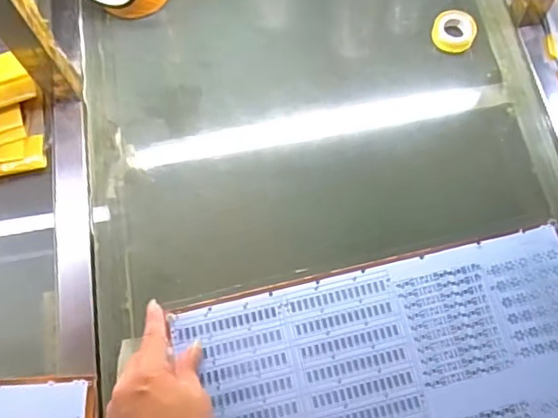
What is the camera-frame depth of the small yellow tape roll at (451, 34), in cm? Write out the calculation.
Edges: (430, 32), (477, 32)
Physical size across the view: about 5.1 cm
Size in the image = 477 - 430 = 47 px
Focal length: about 550 px
Distance = focal length * physical size / size in the image = 550 * 5.1 / 47 = 59.7 cm
